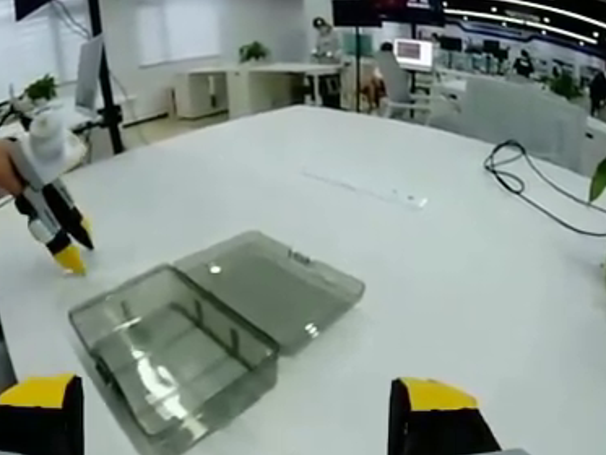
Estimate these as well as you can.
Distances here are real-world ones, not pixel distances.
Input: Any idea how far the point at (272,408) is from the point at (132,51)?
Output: approximately 5441 millimeters
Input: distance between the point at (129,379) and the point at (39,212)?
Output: approximately 216 millimeters
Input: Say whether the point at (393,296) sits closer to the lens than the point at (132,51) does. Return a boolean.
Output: true
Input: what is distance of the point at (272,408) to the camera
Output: approximately 239 millimeters
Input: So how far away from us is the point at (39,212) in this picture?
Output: approximately 300 millimeters
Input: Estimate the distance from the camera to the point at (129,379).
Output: approximately 246 millimeters
